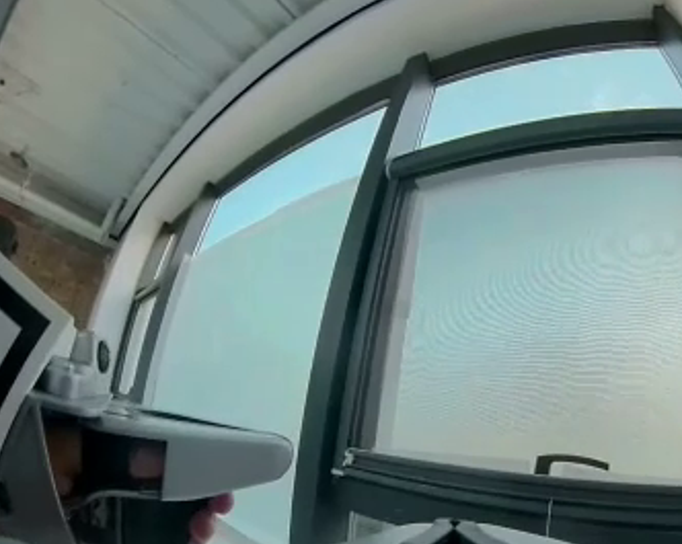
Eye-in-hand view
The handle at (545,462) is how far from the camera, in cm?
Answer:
35.2
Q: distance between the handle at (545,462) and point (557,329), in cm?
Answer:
25.5
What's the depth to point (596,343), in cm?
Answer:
41.4
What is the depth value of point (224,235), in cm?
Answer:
181.7
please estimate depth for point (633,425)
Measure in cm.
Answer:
30.3
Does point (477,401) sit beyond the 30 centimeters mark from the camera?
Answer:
Yes.
